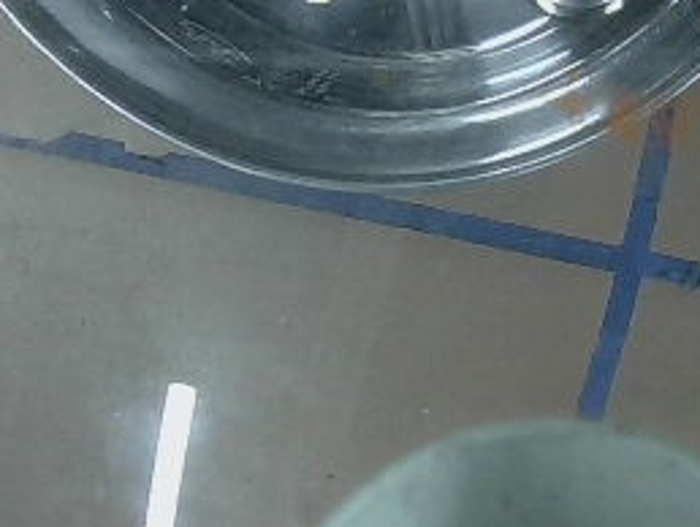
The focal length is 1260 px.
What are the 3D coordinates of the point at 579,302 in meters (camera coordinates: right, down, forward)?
(0.086, 0.015, 0.465)

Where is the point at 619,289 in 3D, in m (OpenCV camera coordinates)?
(0.100, 0.010, 0.462)

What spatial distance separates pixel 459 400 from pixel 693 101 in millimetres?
141

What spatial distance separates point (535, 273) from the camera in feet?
1.521

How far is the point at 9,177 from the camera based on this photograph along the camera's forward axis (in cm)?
47.2

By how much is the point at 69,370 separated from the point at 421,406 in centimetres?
13.5

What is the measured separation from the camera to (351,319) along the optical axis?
47.5cm

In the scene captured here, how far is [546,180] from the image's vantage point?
0.455 m

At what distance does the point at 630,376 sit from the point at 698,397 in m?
0.028

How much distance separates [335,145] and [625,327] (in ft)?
0.586

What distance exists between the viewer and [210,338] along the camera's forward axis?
482 millimetres

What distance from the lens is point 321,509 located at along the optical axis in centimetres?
49.5

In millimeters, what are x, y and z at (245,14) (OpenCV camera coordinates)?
(-28, -66, 343)

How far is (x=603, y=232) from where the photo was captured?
1.502 feet

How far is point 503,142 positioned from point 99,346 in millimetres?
217

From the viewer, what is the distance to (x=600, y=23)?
32.1 cm

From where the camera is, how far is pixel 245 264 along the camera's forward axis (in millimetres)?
473
